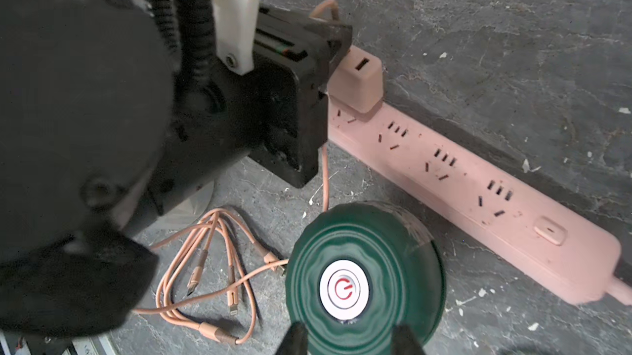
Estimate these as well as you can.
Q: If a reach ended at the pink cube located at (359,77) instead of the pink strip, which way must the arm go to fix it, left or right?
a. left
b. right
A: b.
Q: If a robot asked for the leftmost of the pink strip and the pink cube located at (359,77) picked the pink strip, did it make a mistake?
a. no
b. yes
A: b.
